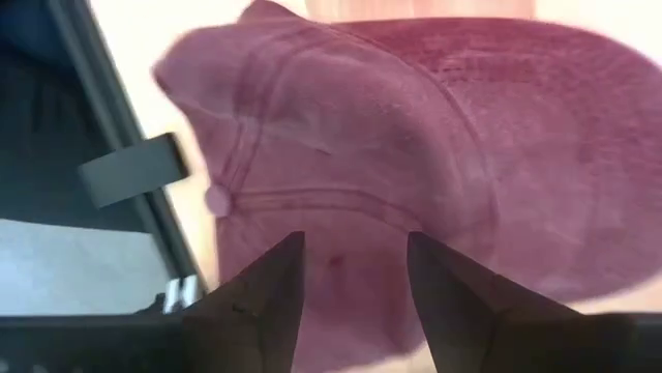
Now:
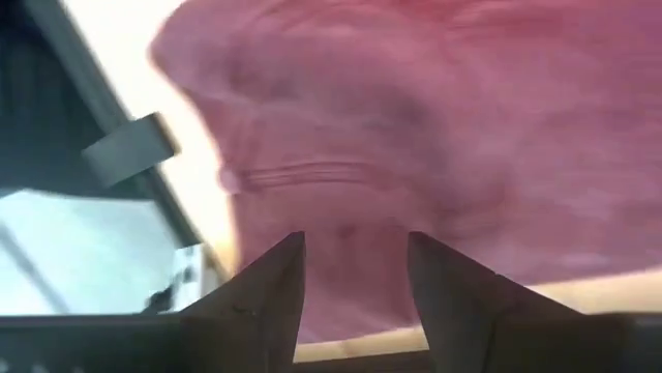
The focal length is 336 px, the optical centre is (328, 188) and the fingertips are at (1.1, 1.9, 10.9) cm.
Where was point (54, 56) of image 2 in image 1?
[67, 63]
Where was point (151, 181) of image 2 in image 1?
[153, 204]
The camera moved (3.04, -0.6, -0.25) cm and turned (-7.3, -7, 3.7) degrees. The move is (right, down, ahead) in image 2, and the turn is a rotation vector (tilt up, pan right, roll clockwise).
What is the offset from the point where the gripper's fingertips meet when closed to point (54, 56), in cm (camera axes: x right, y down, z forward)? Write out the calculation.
Match in image 1: (67, 63)
Lens distortion: small
With the camera's turn undone = (67, 63) rotated by (7.3, 7, -3.7) degrees = (108, 40)
Shift in x = 108 - 54 = 54 px
Pixels from centre = 108 - 328 = -220 px
Depth = (focal length × move right - pixels from centre × move ahead) / shift = (336 × 3.04 - (-220) × (-0.25)) / 54 = (1021.44 - 55) / 54 = 966.44 / 54 = 17.9 cm
Right of the camera ≈ -14.8 cm
Down from the camera ≈ -7.1 cm
Offset = (right, down, depth) - fingertips = (-14.8, -7.1, 17.9) - (1.1, 1.9, 10.9) = (-15.9, -9.0, 7.0) cm
Between the fingers? no
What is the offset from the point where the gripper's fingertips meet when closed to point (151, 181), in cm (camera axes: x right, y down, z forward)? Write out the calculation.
Match in image 1: (153, 204)
Lens distortion: small
With the camera's turn undone = (153, 204) rotated by (7.3, 7, -3.7) degrees = (202, 171)
Shift in x = 202 - 151 = 51 px
Pixels from centre = 202 - 328 = -126 px
Depth = (focal length × move right - pixels from centre × move ahead) / shift = (336 × 3.04 - (-126) × (-0.25)) / 51 = (1021.44 - 31.5) / 51 = 989.94 / 51 = 19.4 cm
Right of the camera = (x - centre x) × depth / focal length = (151 - 328) × 19.4 / 336 = -10.2 cm
Down from the camera = (y - centre y) × depth / focal length = (181 - 188) × 19.4 / 336 = -0.4 cm
Offset = (right, down, depth) - fingertips = (-10.2, -0.4, 19.4) - (1.1, 1.9, 10.9) = (-11.3, -2.3, 8.5) cm
Between the fingers? no
